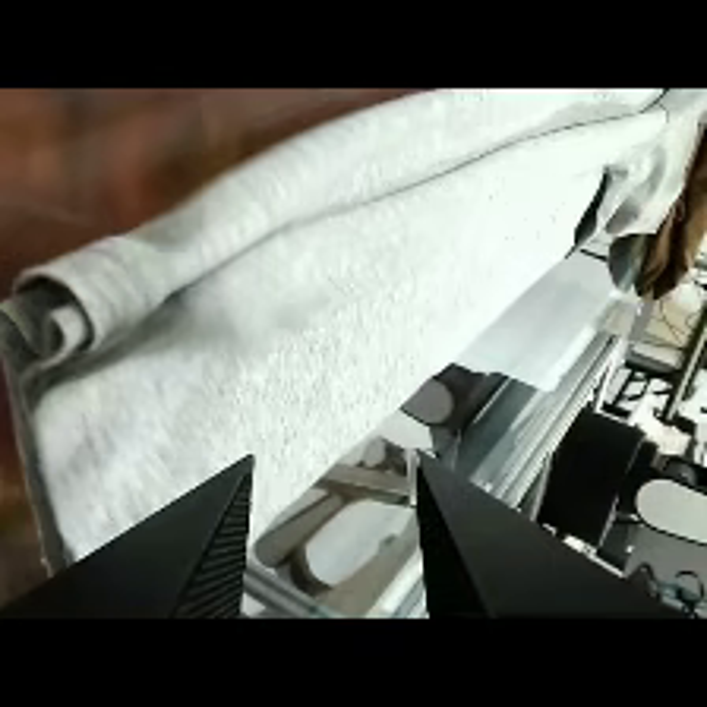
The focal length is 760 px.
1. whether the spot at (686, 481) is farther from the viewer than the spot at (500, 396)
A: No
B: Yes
B: Yes
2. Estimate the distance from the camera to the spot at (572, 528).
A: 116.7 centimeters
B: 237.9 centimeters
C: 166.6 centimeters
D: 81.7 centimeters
D: 81.7 centimeters
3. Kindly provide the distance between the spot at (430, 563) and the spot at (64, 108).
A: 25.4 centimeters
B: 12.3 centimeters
B: 12.3 centimeters
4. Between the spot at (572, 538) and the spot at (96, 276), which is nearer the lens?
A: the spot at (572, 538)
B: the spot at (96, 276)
B: the spot at (96, 276)
